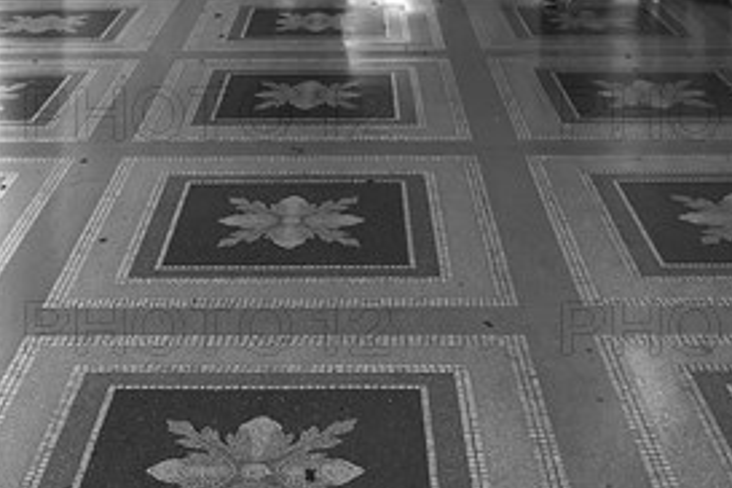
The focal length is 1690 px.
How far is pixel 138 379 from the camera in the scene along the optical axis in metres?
4.39

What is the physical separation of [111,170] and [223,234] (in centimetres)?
101

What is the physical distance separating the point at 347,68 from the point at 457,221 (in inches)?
114

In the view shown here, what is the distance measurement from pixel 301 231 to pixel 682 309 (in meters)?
1.39

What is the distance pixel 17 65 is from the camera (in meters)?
8.70

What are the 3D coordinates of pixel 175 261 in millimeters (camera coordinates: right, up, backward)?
(-611, -56, -5408)

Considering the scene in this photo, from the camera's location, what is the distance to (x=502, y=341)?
467cm

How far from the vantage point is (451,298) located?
504cm

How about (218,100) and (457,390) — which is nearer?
(457,390)

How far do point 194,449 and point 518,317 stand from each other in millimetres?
1286

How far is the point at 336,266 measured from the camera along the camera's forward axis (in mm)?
5351

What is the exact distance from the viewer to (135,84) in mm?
8177

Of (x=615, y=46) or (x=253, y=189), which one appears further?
(x=615, y=46)

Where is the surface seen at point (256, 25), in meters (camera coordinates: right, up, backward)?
(-0.65, 1.29, -9.96)

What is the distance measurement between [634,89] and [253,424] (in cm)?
437

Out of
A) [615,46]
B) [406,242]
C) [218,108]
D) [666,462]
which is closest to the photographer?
[666,462]

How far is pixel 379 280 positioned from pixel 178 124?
2.37m

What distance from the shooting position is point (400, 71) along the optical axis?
8540 mm

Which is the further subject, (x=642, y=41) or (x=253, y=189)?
(x=642, y=41)

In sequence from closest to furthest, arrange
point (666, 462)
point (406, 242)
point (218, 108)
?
1. point (666, 462)
2. point (406, 242)
3. point (218, 108)

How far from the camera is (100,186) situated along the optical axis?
630 centimetres

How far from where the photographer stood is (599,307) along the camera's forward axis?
16.3ft

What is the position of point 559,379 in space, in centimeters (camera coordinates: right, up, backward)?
(50, -35, -441)
